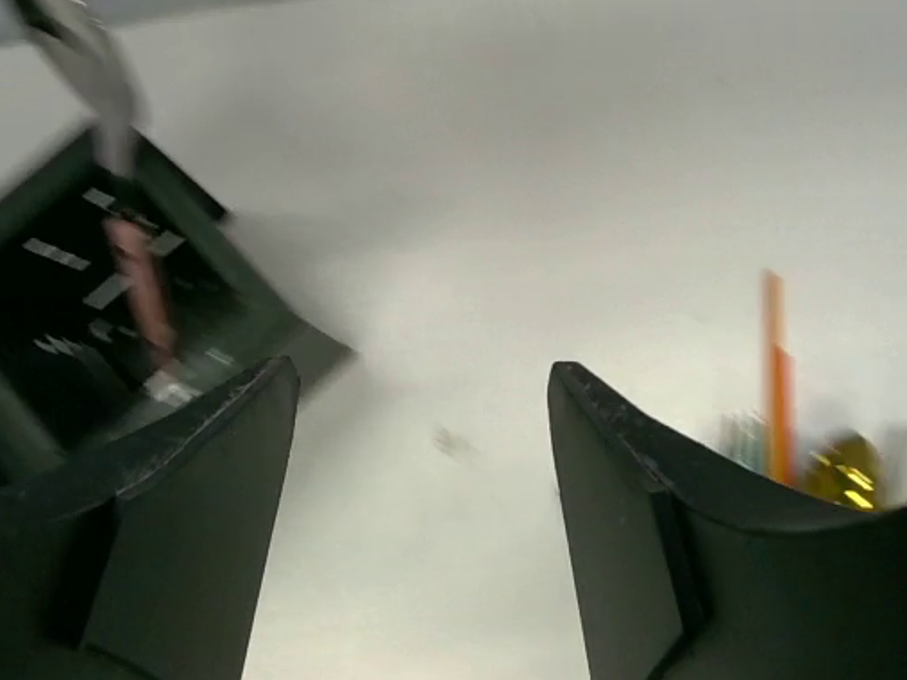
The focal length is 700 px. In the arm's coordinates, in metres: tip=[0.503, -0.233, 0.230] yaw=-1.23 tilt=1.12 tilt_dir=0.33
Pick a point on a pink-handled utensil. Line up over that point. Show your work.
Pink-handled utensil: pixel (142, 283)
Going straight down, the gripper lands at: (429, 422)
Error right in the image ≈ -0.106 m
Error up in the image ≈ 0.045 m
Image right, in the arm's axes = (cos(yaw), sin(yaw)) = (cos(-1.23), sin(-1.23)) = (0.334, -0.942)
Image up, in the arm's axes = (-sin(yaw), cos(yaw)) = (0.942, 0.334)
Move = error right × image right + error up × image up = -0.106 × (0.334, -0.942) + 0.045 × (0.942, 0.334) = (0.007, 0.115) m
Goal = tip + move = (0.503, -0.233) + (0.007, 0.115) = (0.510, -0.118) m
Length of the move = √(0.007² + 0.115²) = 0.115 m
Lined up already (within 0.02 m)? 0.115 ≥ 0.02, so no
